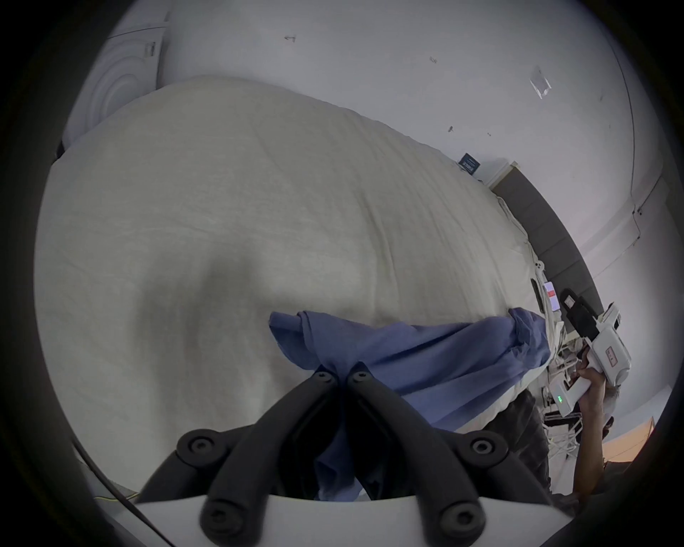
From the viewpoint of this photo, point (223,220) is 7.4 in away.
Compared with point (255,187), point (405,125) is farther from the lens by 25.4 in.
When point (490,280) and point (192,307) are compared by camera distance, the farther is point (490,280).
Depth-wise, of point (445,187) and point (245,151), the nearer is point (245,151).
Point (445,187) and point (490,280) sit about 13.7 in from each other.
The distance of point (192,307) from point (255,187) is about 6.5 in.
